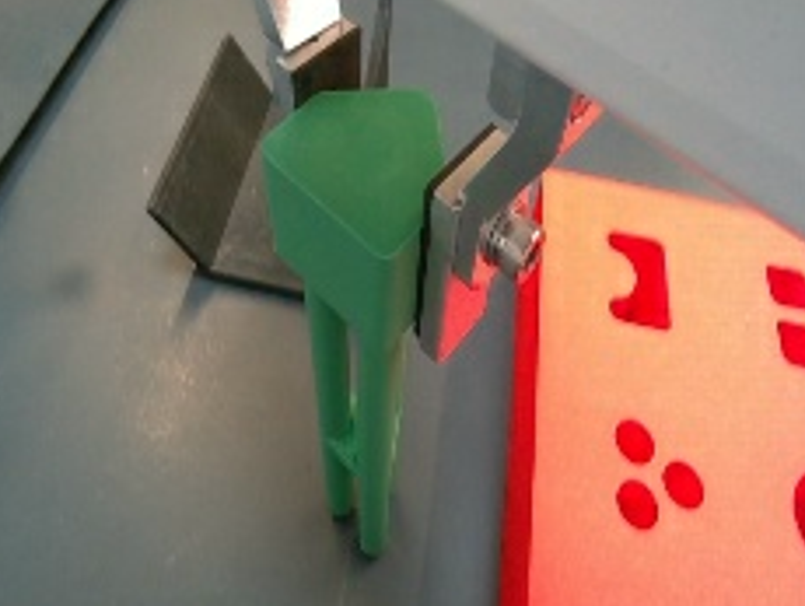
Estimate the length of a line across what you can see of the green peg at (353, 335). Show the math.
Actual size ≈ 13.7 cm
Opposite edges: (353, 92), (353, 495)
Size in the image = 495 - 92 = 403 px
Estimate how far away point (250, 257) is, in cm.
30.6
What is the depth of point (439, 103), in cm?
37.6
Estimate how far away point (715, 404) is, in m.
0.218
